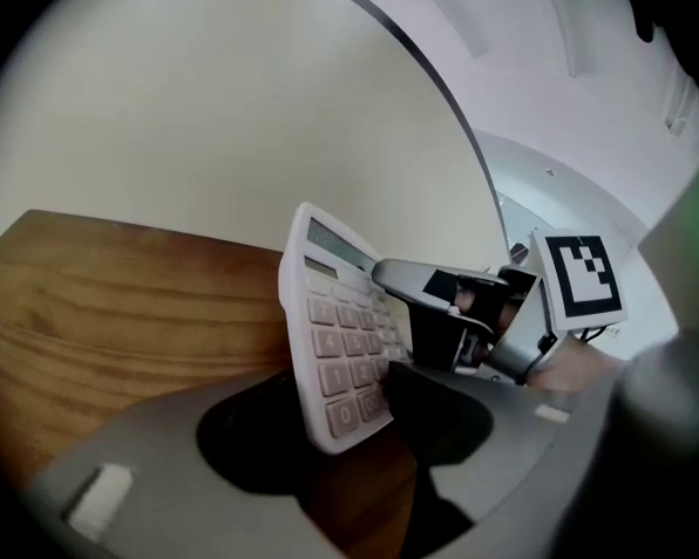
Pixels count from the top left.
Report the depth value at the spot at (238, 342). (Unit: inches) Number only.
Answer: 4.0
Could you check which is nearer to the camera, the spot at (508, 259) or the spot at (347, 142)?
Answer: spot at (347, 142)
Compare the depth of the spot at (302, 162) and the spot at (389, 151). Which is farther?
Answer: spot at (389, 151)
